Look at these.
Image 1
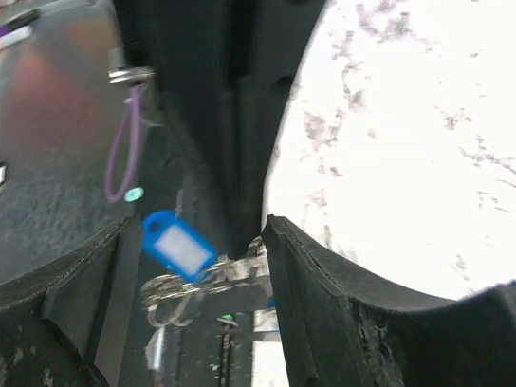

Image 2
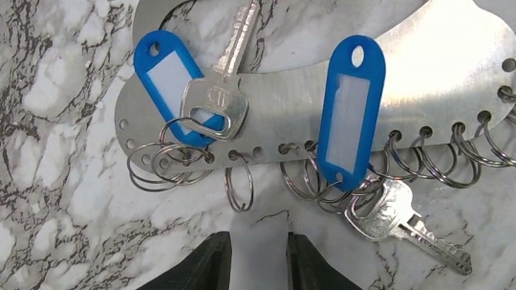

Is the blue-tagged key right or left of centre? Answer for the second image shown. right
